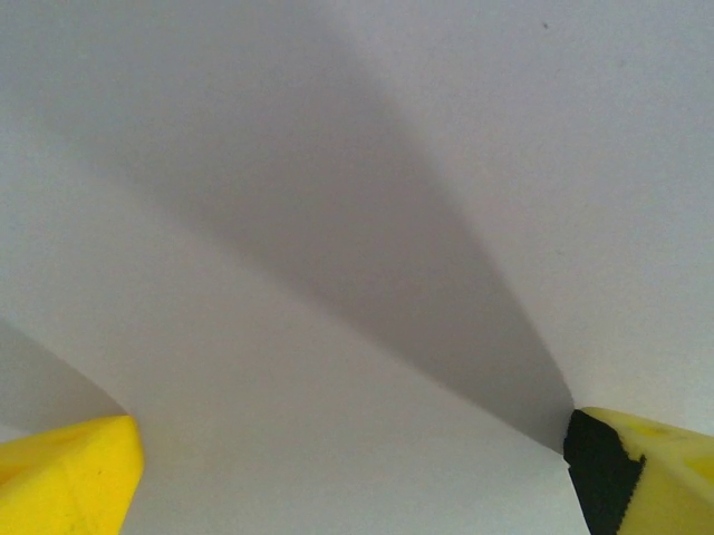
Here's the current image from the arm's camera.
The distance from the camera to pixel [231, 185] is 7.9 cm.
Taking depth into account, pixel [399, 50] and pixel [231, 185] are 3.7 cm apart.
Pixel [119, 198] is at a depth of 8.0 cm.
